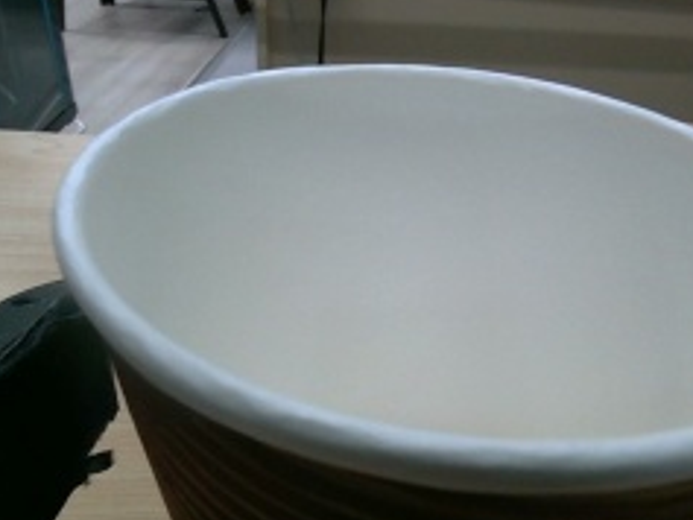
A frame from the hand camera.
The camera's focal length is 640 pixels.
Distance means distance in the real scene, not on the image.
As the crow flies, point x=27, y=80 to point x=366, y=36 is 3.4 feet.
The distance between the camera and point x=229, y=7 comes out to 11.2 feet.
In this image, the depth of point x=206, y=68 is roughly 8.5 feet.
Seen from the camera, point x=27, y=80 lies at a depth of 5.9 feet.
From where the picture was taken, point x=548, y=4 is about 4.2 feet away.
Of point x=366, y=36 and point x=156, y=59, the one in front from the camera's view is point x=366, y=36.
Measured from the camera, point x=314, y=54 is 4.4 feet away.
